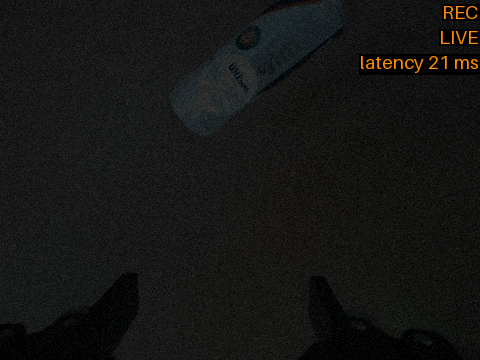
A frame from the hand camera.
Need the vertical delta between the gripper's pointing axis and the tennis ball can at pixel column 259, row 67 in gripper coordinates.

Up by 0.174 m

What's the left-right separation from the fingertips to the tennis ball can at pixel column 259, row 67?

Right by 0.028 m

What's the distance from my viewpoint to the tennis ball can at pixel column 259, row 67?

0.313 m

